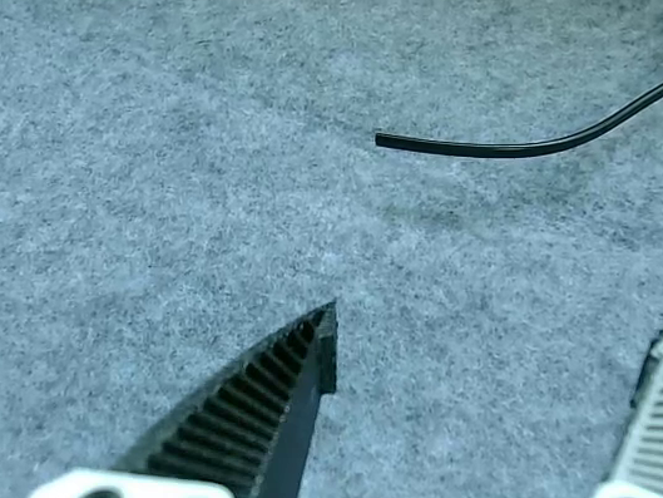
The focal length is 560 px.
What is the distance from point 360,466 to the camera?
0.584 ft

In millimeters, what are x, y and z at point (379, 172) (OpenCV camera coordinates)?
(20, -32, 233)

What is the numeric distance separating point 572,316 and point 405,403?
0.208ft

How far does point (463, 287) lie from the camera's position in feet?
0.656

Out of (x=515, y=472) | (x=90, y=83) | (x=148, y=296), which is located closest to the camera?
(x=515, y=472)

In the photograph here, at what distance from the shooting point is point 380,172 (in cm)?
23.3

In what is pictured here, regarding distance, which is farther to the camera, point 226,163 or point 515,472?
point 226,163

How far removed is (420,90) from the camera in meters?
0.251

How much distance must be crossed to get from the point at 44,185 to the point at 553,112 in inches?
8.86

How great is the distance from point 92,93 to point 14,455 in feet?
0.567

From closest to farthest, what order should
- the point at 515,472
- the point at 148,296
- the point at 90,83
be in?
the point at 515,472
the point at 148,296
the point at 90,83

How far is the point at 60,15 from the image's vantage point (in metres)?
0.325

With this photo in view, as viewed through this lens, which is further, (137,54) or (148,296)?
(137,54)

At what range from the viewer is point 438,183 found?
0.737ft

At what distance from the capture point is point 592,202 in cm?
20.8

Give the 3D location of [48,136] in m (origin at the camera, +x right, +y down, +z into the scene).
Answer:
(-0.135, -0.054, 0.279)

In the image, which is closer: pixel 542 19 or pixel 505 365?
pixel 505 365

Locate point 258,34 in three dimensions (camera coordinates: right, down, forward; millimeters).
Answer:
(-37, -108, 289)

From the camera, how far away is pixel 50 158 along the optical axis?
0.890 feet

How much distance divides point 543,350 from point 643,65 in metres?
0.138

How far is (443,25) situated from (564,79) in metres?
0.065

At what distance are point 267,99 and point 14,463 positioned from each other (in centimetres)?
17.5

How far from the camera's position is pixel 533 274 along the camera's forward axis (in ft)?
0.650
